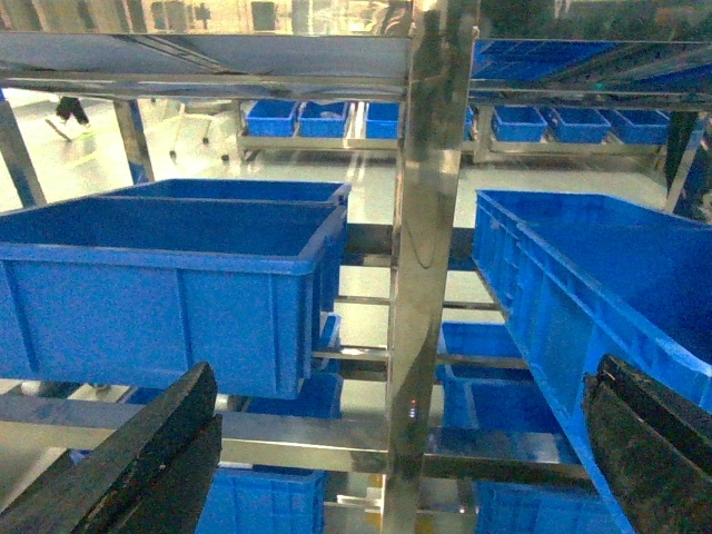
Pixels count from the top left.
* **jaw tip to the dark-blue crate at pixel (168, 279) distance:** 43 centimetres
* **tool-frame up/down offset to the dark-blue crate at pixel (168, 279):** down 17 centimetres
